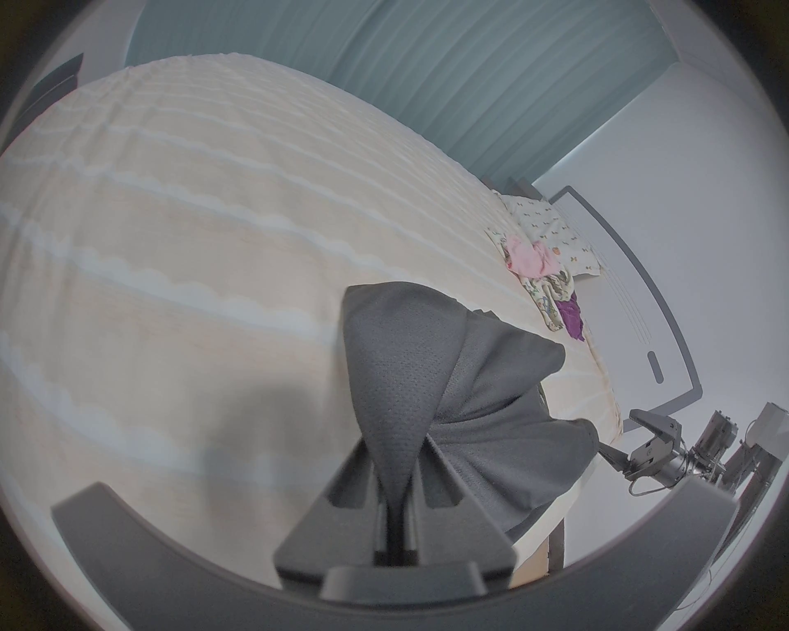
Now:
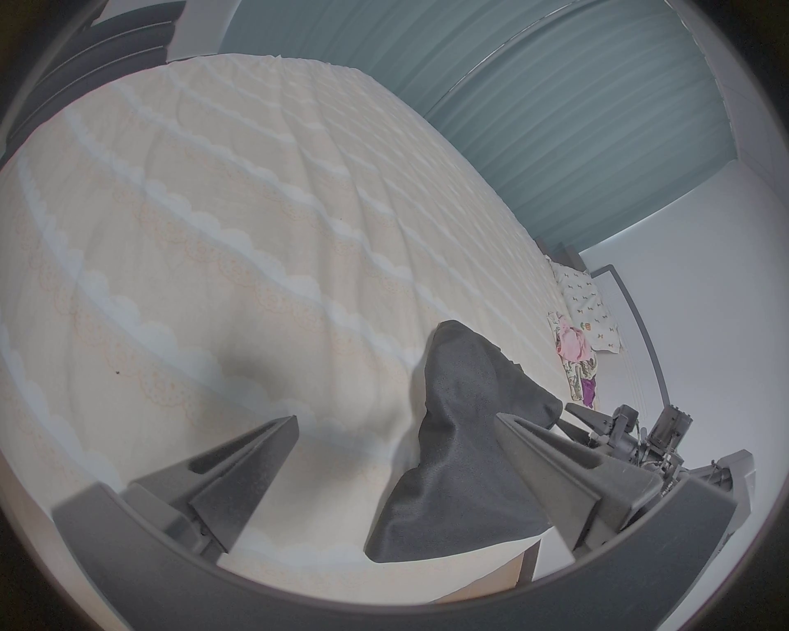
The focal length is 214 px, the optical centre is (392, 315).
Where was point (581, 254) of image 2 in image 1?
[534, 184]
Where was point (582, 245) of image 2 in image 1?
[534, 175]
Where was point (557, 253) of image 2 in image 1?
[508, 188]
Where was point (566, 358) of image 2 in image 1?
[524, 274]
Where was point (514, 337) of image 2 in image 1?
[372, 224]
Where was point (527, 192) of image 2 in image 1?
[456, 130]
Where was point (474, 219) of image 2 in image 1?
[330, 125]
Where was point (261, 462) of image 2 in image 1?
on the gripper
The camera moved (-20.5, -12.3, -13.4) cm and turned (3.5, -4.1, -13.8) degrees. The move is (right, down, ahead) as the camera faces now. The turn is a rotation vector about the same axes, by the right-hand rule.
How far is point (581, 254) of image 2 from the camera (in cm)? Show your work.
Match in image 1: (534, 184)
Lens distortion: too large to triangulate
Depth by eye ≈ 144.8 cm
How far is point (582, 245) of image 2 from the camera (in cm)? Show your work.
Match in image 1: (534, 175)
Lens distortion: too large to triangulate
Depth by eye ≈ 146.3 cm
